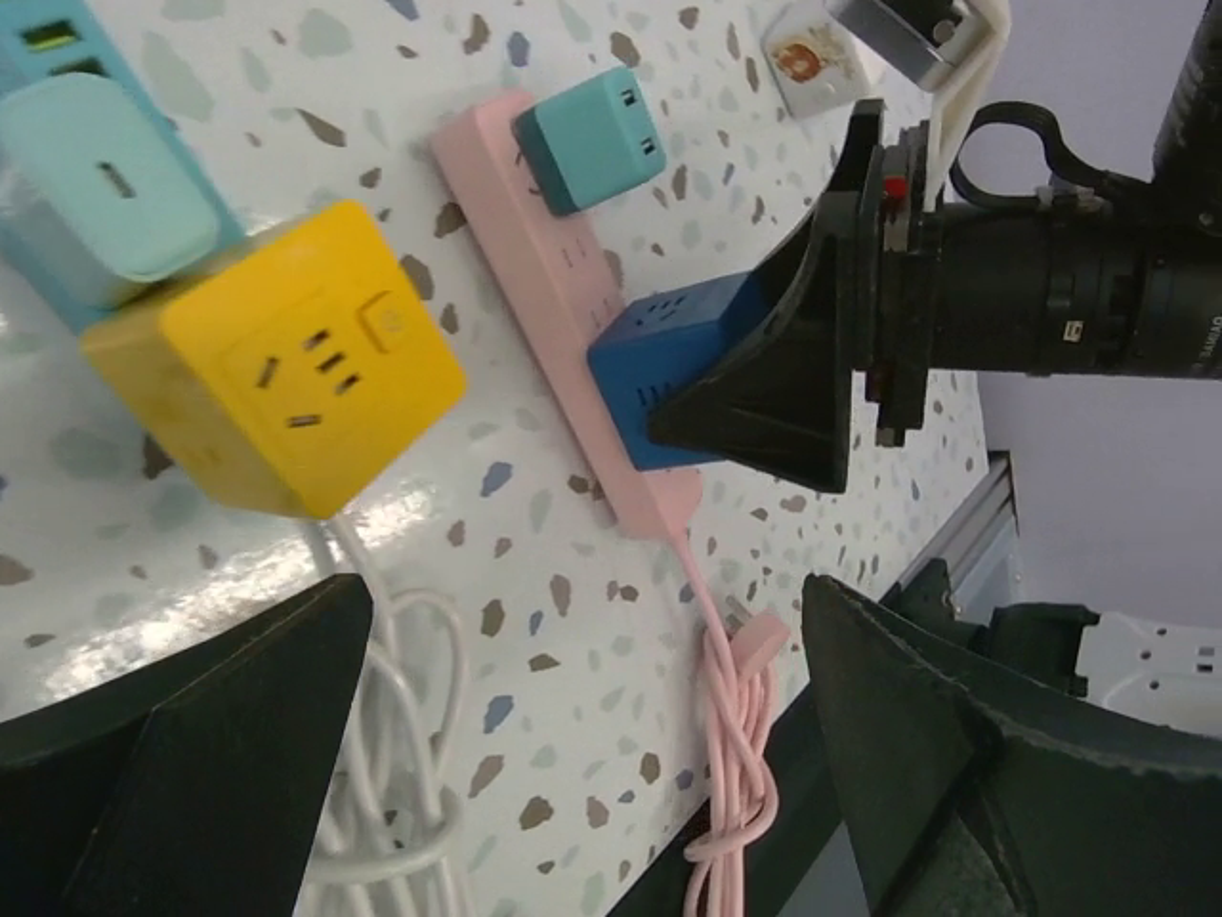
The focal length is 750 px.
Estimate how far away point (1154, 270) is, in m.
0.21
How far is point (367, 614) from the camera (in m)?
0.15
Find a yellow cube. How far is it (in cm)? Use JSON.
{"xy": [287, 373], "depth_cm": 16.9}
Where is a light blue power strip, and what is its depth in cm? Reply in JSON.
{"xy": [65, 42], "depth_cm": 19.0}
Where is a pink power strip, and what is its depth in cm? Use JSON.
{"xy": [548, 266], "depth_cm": 29.4}
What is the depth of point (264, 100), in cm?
25.1
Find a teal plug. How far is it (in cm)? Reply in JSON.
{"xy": [587, 142], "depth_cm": 27.4}
